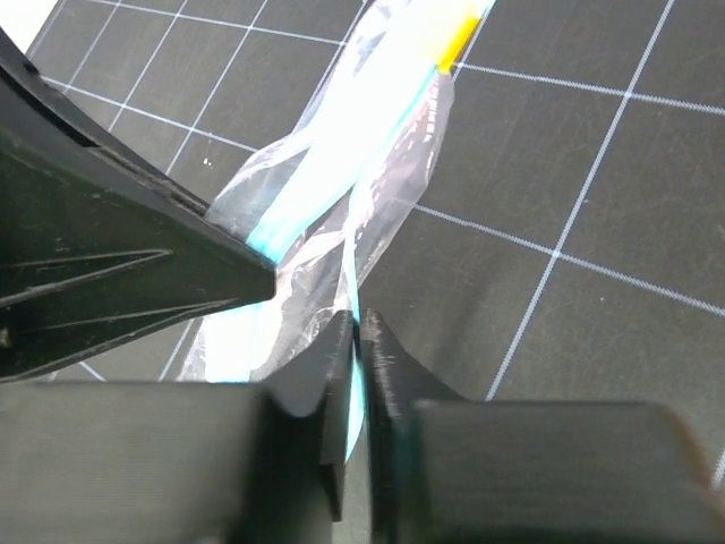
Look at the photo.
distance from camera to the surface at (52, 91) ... 11 centimetres.
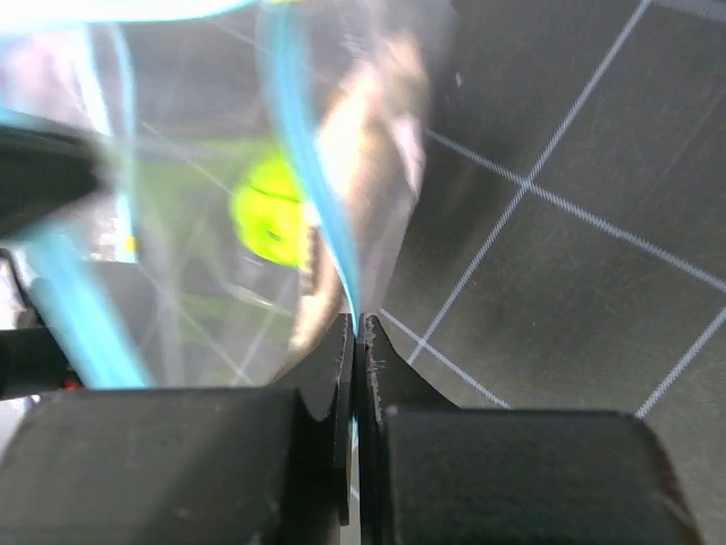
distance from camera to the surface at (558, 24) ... 24 centimetres.
